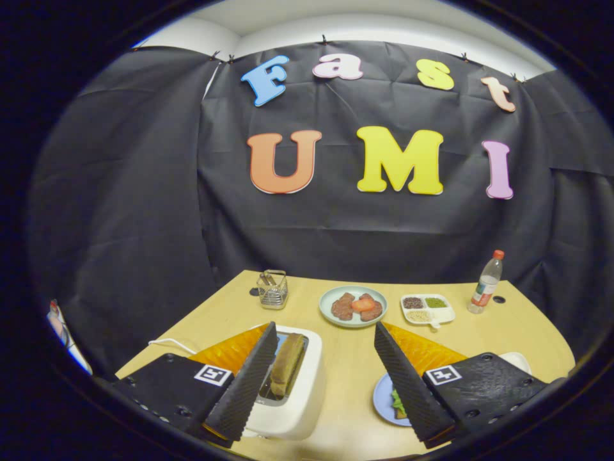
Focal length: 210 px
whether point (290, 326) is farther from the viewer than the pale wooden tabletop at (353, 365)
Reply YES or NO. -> YES
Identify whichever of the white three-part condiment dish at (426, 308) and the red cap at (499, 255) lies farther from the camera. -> the white three-part condiment dish
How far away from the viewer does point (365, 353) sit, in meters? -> 0.373 meters
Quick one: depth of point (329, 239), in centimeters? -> 82.8 centimeters
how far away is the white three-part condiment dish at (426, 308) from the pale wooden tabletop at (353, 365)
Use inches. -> 12.4 inches
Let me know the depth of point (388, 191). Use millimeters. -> 753 millimeters
